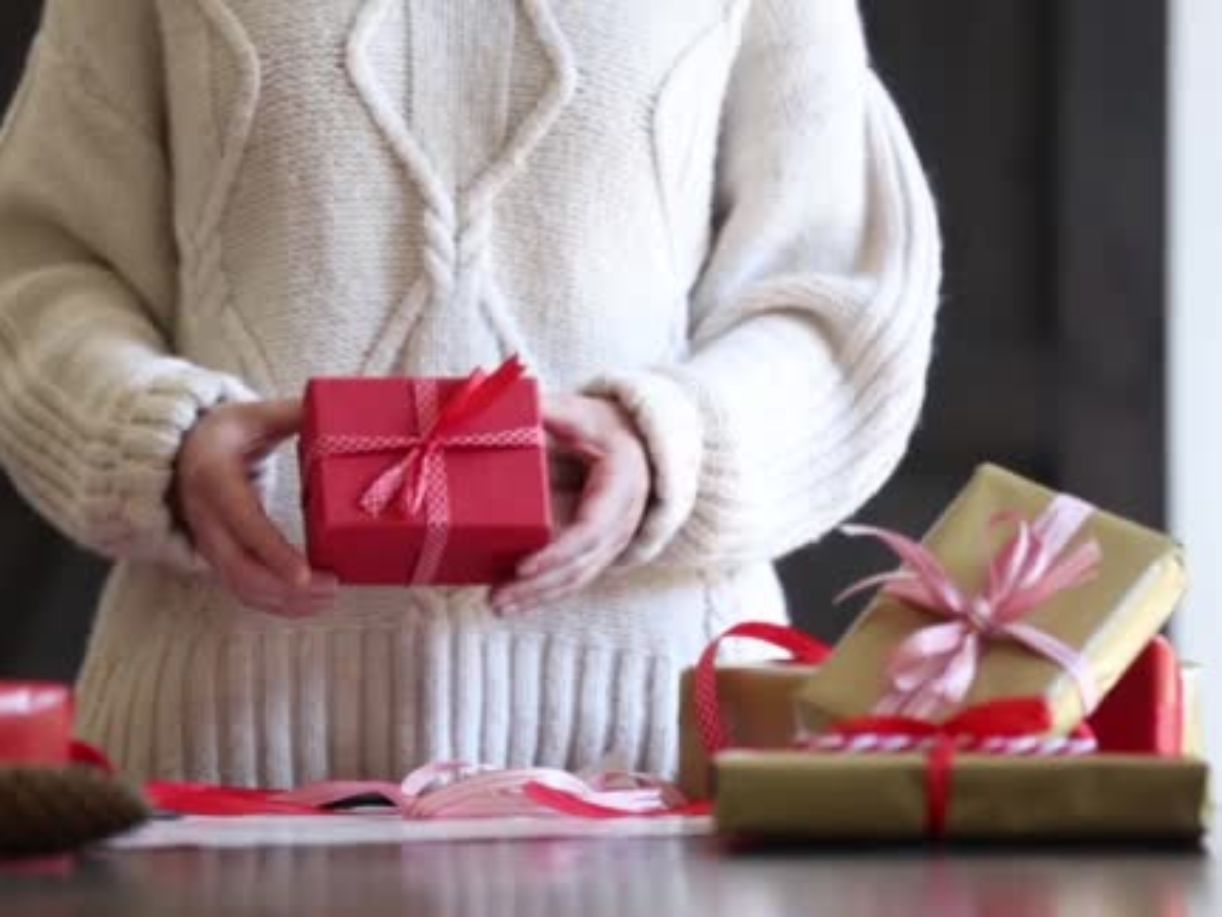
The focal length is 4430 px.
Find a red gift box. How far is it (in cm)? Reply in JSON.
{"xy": [425, 479], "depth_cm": 213.1}
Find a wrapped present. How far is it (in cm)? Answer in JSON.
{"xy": [960, 785], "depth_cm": 184.5}
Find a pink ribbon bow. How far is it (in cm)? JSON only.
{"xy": [985, 612], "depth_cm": 198.2}
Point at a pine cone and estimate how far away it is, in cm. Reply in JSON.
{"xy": [29, 805], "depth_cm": 172.0}
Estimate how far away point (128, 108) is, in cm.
259.4
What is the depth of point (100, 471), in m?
2.381
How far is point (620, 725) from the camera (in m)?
2.487
